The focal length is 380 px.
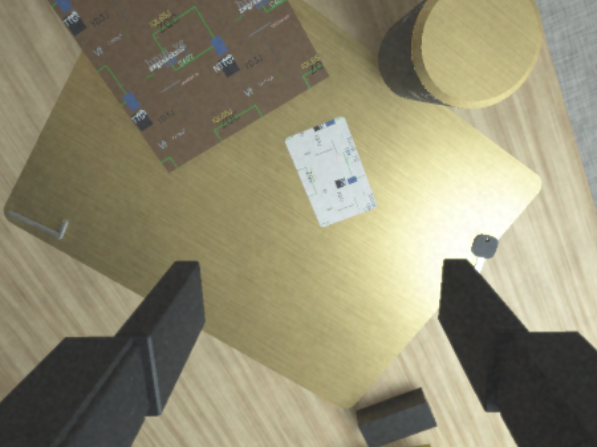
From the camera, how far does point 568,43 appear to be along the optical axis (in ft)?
2.851

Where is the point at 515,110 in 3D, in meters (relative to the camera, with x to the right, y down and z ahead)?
(0.181, -0.094, 0.301)

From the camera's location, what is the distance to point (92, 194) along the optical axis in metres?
0.347

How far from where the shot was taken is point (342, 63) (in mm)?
296

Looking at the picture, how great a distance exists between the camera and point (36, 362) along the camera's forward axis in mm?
413

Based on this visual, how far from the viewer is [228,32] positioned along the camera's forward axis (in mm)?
282

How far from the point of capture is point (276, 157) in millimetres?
326

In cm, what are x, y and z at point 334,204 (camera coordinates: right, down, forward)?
(3.3, -1.7, 33.7)

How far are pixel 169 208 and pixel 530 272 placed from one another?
33.6 cm

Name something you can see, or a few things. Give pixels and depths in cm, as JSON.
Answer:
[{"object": "hex key", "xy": [40, 226], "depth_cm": 35.6}, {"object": "can", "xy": [464, 43], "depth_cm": 17.8}, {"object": "card", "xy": [331, 171], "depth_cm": 32.7}, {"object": "block", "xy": [396, 418], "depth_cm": 39.2}]

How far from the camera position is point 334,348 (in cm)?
39.0

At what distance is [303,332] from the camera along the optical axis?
1.265 feet
